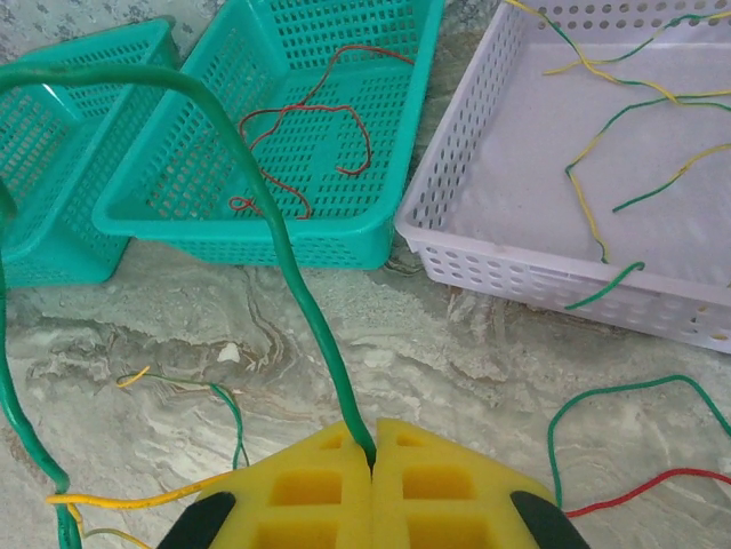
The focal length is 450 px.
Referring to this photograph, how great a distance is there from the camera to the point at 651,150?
367mm

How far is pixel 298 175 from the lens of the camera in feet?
1.55

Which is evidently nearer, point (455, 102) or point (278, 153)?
point (455, 102)

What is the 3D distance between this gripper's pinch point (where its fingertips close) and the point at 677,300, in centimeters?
22.0

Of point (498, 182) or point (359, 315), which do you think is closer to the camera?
point (359, 315)

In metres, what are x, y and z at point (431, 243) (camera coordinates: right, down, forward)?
(0.041, -0.020, 0.285)

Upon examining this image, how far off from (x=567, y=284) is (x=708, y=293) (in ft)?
0.23

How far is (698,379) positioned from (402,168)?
0.23 metres

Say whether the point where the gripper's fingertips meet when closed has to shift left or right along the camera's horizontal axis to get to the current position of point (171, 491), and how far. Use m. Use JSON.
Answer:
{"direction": "left", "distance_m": 0.147}

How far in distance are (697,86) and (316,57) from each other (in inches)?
15.63

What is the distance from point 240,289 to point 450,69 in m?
0.34

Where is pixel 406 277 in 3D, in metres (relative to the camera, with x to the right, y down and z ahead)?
(0.033, 0.002, 0.374)

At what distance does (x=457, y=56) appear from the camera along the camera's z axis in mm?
512

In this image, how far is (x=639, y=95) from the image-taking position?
40.1cm

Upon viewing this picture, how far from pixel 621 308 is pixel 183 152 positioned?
400 mm

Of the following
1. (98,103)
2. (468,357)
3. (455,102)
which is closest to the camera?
(468,357)

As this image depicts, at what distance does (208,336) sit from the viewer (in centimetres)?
39.8

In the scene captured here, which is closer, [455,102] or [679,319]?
[679,319]

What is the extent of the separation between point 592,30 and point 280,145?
34.4cm

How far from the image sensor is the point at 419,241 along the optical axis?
0.31 m

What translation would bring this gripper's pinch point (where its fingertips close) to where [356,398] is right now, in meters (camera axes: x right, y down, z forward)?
(-0.009, 0.056, 0.236)

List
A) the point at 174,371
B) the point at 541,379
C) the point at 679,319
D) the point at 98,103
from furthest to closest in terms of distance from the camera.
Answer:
the point at 98,103 > the point at 174,371 > the point at 541,379 > the point at 679,319

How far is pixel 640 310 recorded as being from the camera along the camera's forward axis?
268 millimetres

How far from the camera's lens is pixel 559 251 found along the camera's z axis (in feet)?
1.13

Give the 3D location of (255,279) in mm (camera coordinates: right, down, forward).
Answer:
(-105, 4, 418)

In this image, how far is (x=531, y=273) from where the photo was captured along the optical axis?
278mm

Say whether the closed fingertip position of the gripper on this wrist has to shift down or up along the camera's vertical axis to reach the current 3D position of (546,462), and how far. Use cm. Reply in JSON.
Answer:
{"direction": "down", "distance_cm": 8.1}
